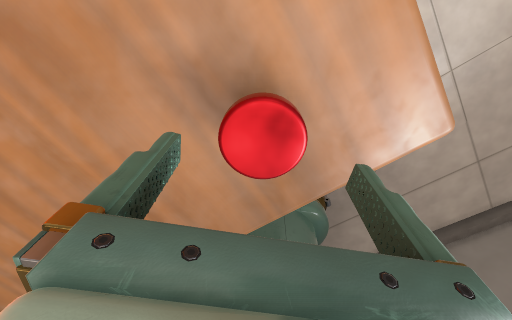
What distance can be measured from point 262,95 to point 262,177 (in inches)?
2.62

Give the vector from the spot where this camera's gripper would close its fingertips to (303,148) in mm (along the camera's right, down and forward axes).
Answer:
(29, -10, 30)

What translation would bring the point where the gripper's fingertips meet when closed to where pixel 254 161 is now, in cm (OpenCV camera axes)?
(-0.9, 0.0, 3.6)

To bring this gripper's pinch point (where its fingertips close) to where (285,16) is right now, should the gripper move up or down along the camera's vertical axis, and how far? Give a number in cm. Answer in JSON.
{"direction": "up", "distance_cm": 12.1}

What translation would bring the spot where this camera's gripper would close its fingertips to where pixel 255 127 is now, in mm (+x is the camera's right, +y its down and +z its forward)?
(-8, -25, 23)

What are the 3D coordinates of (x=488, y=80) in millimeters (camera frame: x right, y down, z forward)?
(937, -320, 949)

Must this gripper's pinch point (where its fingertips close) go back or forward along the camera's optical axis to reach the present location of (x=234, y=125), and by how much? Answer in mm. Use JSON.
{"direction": "forward", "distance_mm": 22}

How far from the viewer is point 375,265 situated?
64 millimetres

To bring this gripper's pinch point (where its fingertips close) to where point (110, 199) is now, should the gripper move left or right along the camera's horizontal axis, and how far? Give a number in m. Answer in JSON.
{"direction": "left", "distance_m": 0.060}

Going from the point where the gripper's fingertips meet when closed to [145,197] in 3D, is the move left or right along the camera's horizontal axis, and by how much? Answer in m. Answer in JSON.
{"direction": "left", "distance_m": 0.056}

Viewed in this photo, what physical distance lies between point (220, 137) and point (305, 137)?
0.065 meters

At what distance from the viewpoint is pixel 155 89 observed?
8.98 inches

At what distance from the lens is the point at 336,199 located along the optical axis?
1253mm

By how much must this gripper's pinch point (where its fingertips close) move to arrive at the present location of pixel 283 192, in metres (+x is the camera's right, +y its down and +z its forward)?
(0.026, 0.038, 0.130)

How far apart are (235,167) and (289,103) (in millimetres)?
66

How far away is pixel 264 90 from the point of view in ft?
0.741

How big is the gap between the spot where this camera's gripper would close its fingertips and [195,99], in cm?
12.0

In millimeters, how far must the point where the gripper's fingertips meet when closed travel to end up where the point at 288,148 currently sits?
36

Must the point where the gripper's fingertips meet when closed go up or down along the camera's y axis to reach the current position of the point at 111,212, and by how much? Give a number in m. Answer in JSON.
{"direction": "down", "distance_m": 0.017}

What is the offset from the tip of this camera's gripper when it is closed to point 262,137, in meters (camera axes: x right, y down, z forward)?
(-0.002, -0.018, 0.026)
